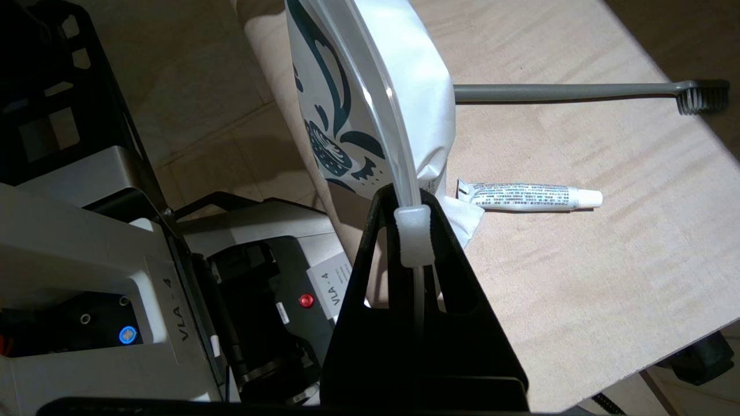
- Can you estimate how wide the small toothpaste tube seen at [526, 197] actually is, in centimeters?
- 1.5 centimeters
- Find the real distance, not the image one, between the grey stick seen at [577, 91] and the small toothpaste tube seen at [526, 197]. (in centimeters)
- 7.4 centimeters
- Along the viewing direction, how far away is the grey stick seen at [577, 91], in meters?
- 0.213 meters
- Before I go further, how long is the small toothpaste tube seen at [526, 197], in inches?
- 3.0 inches
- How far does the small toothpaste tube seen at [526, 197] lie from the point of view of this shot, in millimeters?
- 196 millimeters
